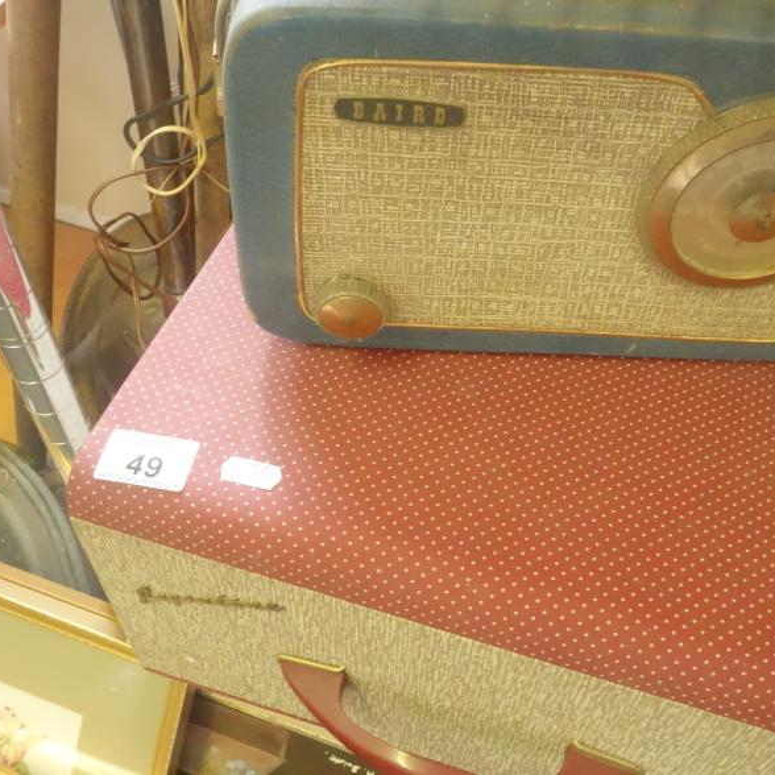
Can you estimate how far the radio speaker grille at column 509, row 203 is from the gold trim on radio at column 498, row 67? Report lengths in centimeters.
6.3

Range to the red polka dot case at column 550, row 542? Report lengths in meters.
0.534

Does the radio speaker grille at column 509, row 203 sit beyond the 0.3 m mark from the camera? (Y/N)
Y

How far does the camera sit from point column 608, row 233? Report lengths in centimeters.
54.4

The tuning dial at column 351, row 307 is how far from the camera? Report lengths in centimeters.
55.8

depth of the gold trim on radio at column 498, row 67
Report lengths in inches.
19.1

